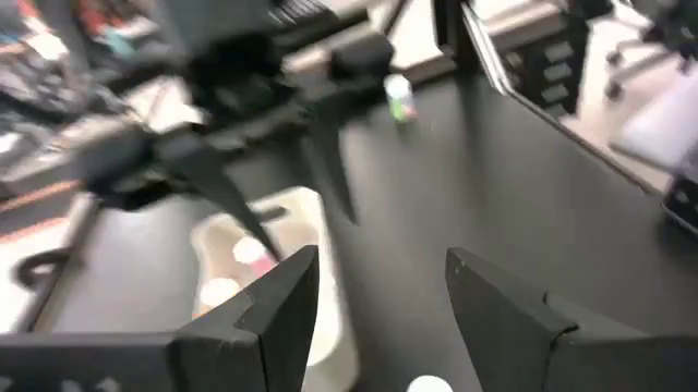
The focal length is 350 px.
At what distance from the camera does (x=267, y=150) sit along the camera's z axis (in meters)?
0.619

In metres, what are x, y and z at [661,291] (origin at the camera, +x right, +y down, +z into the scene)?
(0.253, 0.075, 0.286)

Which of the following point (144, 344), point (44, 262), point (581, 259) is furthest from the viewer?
point (44, 262)

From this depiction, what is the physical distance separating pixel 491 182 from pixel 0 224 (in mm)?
3375

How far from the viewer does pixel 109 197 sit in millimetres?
188

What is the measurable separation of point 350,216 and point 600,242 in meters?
0.266

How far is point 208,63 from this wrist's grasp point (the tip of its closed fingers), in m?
0.133

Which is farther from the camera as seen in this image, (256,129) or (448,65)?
(448,65)

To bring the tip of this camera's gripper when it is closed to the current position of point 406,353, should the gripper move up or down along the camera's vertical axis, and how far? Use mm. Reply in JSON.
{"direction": "down", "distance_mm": 115}

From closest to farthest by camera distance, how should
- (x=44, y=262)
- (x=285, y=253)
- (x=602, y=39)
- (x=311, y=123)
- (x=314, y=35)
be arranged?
(x=311, y=123) < (x=285, y=253) < (x=44, y=262) < (x=314, y=35) < (x=602, y=39)

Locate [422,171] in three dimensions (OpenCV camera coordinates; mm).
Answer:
(93, -37, 469)

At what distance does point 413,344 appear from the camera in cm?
31.1

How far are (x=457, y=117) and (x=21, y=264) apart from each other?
686 mm

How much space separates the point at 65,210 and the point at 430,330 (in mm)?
2897

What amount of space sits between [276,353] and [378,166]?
44.8cm

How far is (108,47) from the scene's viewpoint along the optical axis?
2.814ft

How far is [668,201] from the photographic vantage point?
0.318 m

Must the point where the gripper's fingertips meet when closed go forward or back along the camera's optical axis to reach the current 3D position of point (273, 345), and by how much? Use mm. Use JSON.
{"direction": "back", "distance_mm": 46}

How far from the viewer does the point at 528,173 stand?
41.6cm

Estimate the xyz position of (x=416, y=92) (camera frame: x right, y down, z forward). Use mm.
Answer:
(112, -190, 622)

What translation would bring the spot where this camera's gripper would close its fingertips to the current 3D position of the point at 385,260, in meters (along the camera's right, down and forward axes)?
(0.026, 0.048, 0.274)

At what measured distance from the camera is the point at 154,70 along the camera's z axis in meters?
0.838

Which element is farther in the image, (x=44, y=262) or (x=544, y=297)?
(x=44, y=262)

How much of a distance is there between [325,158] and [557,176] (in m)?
0.316

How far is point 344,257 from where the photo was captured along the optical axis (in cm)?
40.3

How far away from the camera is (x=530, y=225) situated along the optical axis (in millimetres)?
364

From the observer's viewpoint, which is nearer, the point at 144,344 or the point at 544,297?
the point at 144,344
